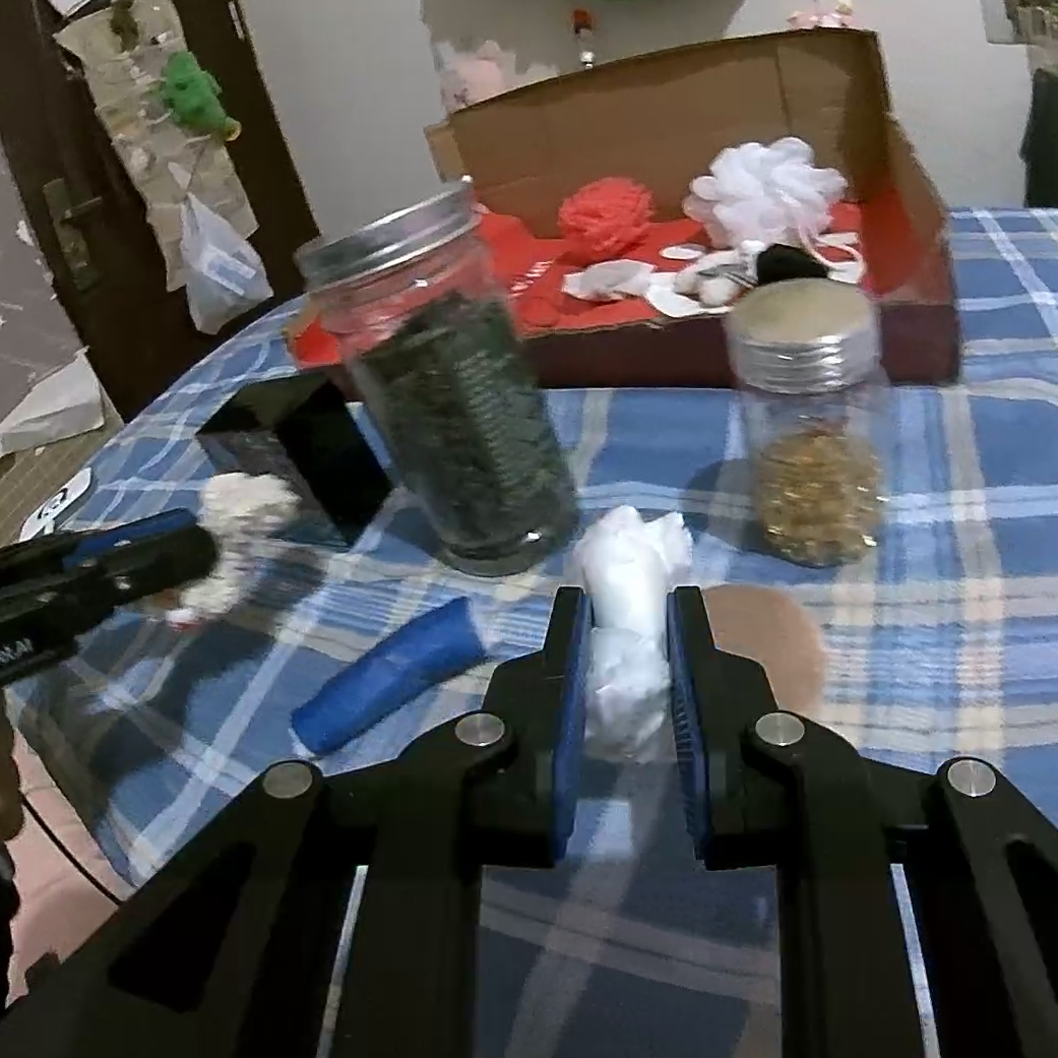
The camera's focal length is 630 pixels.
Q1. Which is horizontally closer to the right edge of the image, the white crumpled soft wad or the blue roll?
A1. the white crumpled soft wad

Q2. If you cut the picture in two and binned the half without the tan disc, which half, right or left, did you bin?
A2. left

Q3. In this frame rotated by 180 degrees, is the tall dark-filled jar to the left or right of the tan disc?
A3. right

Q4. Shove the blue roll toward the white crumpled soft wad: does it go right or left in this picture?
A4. right

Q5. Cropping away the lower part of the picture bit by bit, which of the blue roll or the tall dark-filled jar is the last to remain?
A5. the tall dark-filled jar

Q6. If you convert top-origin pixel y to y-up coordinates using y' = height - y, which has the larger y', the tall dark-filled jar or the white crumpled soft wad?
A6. the tall dark-filled jar

